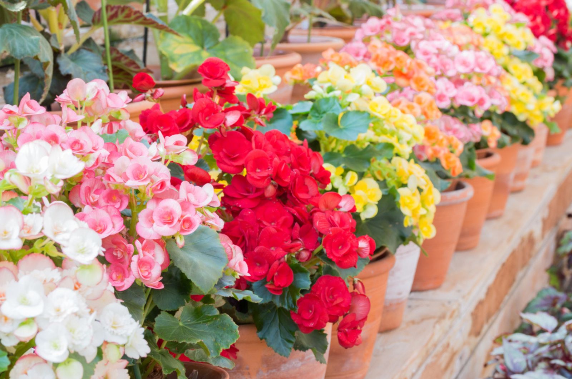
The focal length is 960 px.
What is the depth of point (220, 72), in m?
1.061
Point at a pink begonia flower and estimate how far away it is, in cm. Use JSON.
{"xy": [234, 256], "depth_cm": 93.2}
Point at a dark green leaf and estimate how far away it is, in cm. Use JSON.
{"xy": [198, 328], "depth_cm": 91.4}
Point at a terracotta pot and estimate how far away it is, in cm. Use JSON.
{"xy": [443, 239], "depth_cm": 157.8}
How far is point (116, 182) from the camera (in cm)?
86.3
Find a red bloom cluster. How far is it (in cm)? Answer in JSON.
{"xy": [332, 309], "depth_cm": 102.3}
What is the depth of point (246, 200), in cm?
103.5
